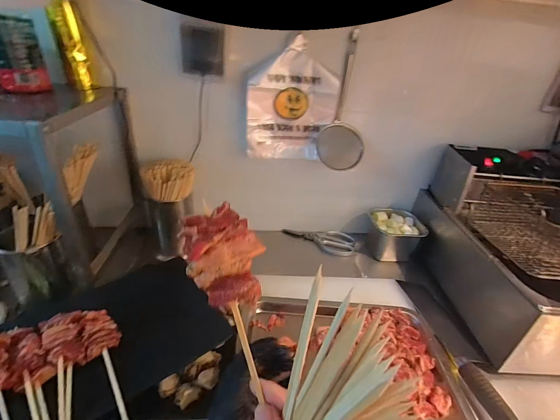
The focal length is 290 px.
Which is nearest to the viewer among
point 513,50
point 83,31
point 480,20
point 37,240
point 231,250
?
point 231,250

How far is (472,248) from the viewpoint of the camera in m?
0.600

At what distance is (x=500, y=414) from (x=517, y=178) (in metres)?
0.497

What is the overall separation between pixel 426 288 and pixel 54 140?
878 mm

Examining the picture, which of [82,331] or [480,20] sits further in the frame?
[480,20]

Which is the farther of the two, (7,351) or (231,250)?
(7,351)

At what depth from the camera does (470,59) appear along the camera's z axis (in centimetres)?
86.6

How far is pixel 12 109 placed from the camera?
517 millimetres

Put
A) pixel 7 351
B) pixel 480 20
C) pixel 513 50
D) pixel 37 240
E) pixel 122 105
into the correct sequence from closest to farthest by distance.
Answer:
pixel 7 351 < pixel 37 240 < pixel 122 105 < pixel 513 50 < pixel 480 20

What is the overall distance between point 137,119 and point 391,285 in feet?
2.229

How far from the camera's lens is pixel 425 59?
104.8 cm

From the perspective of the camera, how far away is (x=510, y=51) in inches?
29.92

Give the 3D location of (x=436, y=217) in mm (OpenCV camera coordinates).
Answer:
(383, 19, 723)

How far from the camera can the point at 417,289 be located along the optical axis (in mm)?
719

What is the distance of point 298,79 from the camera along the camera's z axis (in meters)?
0.630

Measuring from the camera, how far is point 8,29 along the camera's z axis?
47.2cm

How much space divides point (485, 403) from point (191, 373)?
17.36 inches

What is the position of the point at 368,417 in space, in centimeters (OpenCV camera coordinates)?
(5.4, 12.7, 18.1)

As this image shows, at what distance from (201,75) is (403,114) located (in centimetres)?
79.1

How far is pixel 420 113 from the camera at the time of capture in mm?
1008

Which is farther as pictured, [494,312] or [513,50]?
[513,50]

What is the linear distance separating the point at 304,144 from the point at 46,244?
21.16 inches

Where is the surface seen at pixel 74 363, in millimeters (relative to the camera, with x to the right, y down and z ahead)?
(-276, 206, 397)
